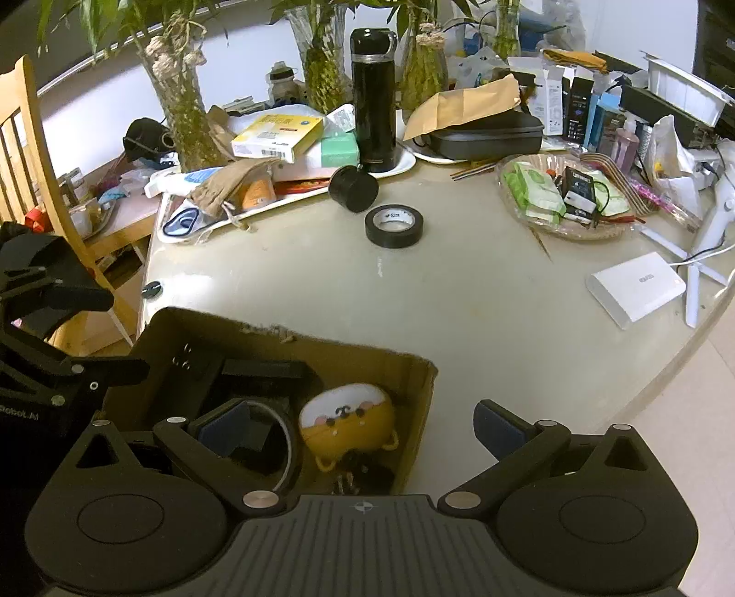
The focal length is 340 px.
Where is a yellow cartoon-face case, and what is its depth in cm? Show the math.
Pixel: (349, 424)
Edges: (303, 439), (394, 408)
Size in pixels = sqrt((394 - 303)**2 + (439 - 408)**2) = 96 px
Real size ~ 6.7 cm
Depth = focal length * real size / size in pixels = 340 * 6.7 / 96 = 23.7 cm
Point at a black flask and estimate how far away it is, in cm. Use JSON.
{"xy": [373, 91], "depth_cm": 42.3}
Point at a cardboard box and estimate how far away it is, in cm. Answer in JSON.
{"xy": [358, 349], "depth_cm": 23.0}
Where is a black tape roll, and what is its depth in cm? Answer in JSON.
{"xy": [393, 225], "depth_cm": 43.2}
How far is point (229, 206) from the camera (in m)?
0.417
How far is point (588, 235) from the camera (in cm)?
38.7
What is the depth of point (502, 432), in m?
0.101
